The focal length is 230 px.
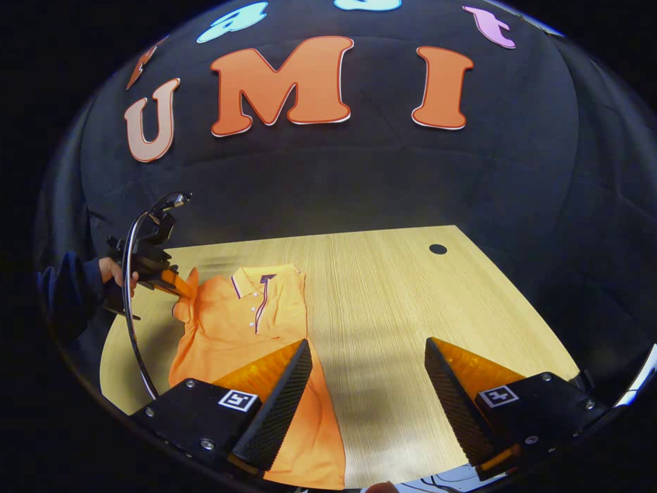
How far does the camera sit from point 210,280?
518 millimetres

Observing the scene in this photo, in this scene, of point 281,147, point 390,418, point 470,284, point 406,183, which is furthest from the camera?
point 406,183

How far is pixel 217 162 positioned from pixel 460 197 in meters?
0.716

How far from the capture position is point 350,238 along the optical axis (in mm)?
660

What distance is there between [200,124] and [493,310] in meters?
0.848

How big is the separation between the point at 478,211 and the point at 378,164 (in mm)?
390

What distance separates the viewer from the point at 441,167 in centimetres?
52.8

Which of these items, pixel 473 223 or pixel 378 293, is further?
pixel 473 223

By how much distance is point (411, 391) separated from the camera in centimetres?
24.4

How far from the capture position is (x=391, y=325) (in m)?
0.363

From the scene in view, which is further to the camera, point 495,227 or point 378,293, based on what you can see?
point 495,227

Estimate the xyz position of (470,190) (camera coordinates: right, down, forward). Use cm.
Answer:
(42.7, -20.1, 56.9)

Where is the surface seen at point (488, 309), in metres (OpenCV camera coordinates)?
(0.313, 0.145, 0.348)

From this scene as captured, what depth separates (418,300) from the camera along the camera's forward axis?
40.8 centimetres

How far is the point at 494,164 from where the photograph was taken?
496 mm

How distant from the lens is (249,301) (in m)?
0.464

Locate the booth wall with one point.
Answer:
(367,181)

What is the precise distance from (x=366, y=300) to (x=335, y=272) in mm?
121

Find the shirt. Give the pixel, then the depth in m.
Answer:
(241, 322), 0.400 m
